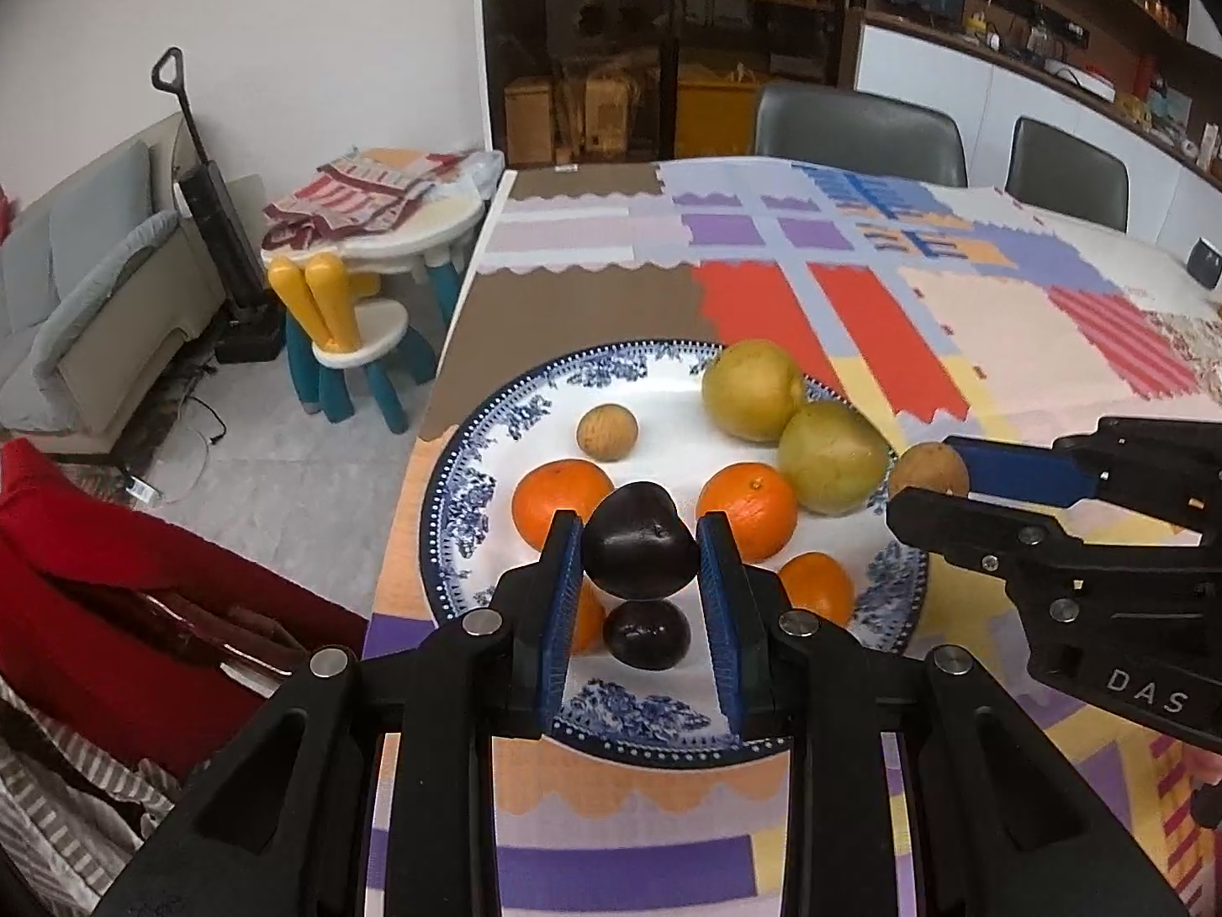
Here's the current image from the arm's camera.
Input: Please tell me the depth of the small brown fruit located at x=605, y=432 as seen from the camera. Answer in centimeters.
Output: Roughly 22.9 cm
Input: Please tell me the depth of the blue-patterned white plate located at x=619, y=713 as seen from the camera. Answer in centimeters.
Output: Roughly 14.6 cm
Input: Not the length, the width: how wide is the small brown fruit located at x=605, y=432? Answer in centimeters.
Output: Roughly 2.8 cm
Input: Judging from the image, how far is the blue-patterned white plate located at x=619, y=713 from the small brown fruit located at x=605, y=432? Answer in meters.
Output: Roughly 0.121 m
